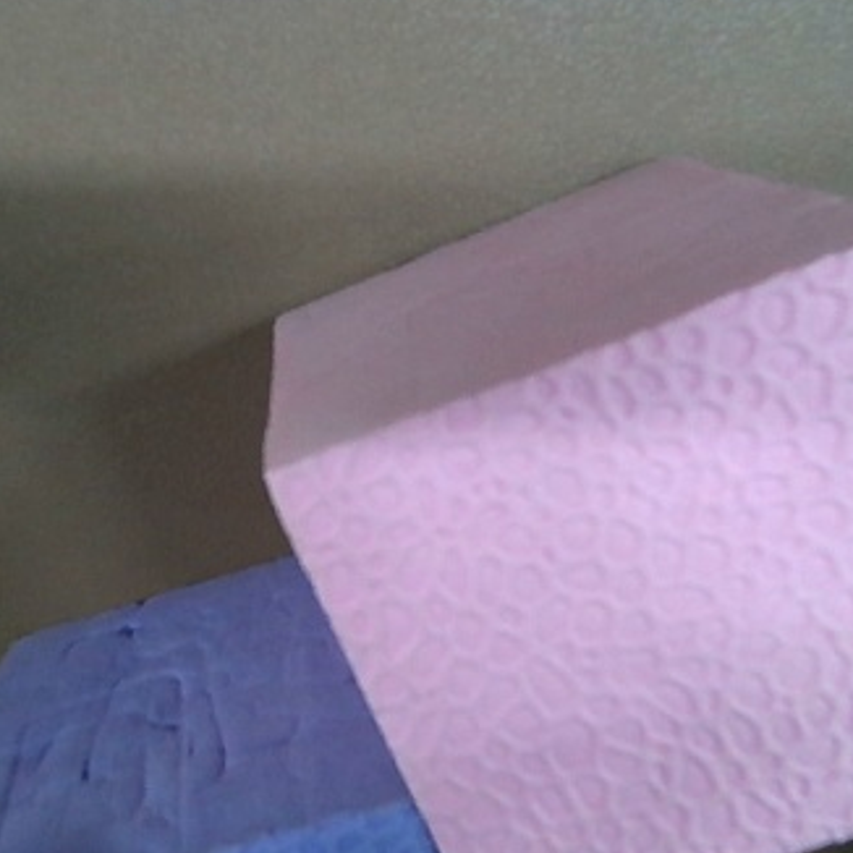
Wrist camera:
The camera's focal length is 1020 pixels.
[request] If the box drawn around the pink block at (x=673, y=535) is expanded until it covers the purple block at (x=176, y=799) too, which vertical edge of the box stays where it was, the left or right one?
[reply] right
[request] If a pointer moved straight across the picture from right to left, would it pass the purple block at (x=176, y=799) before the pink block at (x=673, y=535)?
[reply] no
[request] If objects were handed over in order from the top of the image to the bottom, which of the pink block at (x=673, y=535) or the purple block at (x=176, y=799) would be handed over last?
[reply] the purple block
